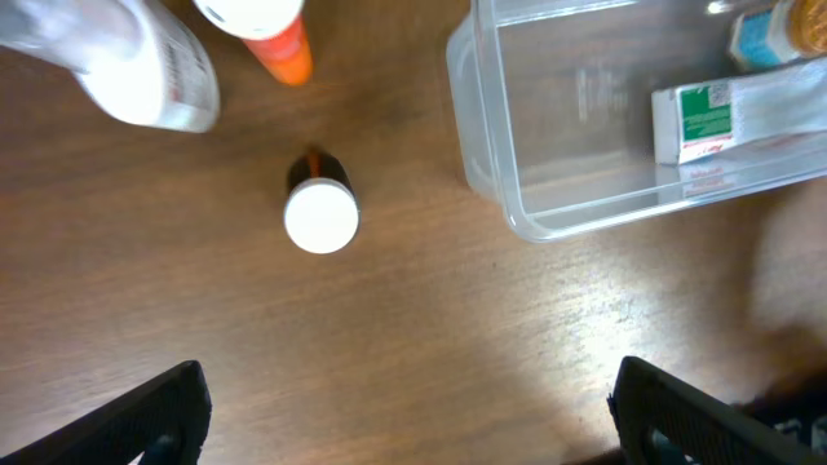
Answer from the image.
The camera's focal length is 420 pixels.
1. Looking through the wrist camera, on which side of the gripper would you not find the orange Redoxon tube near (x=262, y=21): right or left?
right
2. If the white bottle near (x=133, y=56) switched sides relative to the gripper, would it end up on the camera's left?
no
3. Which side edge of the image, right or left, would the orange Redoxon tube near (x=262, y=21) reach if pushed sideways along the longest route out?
right
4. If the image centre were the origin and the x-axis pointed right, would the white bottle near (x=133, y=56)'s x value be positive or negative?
negative
